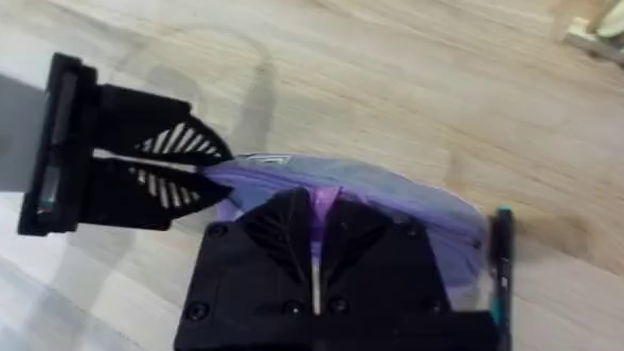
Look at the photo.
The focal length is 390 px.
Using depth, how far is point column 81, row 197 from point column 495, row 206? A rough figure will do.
Approx. 12 inches.

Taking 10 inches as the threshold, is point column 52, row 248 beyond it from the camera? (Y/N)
Y.

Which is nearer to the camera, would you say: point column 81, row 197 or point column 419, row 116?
Point column 81, row 197.

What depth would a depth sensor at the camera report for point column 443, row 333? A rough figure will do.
Approx. 4 inches.

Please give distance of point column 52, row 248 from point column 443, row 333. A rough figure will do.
Approx. 17 inches.

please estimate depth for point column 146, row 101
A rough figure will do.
Approx. 10 inches.

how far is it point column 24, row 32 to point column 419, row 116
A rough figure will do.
Approx. 18 inches.

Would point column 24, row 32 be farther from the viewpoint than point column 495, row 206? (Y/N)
Y.

